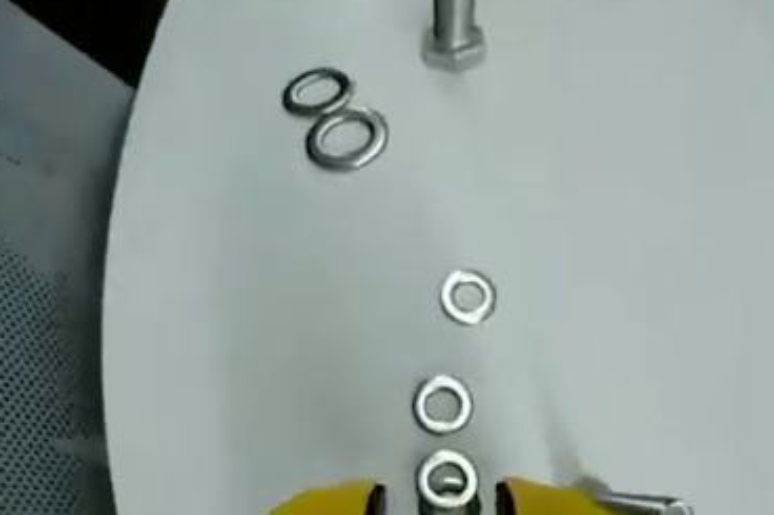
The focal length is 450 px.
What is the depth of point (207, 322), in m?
0.157
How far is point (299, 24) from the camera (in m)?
0.230
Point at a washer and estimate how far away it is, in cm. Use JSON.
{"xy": [442, 383], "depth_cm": 14.3}
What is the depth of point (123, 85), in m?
0.217
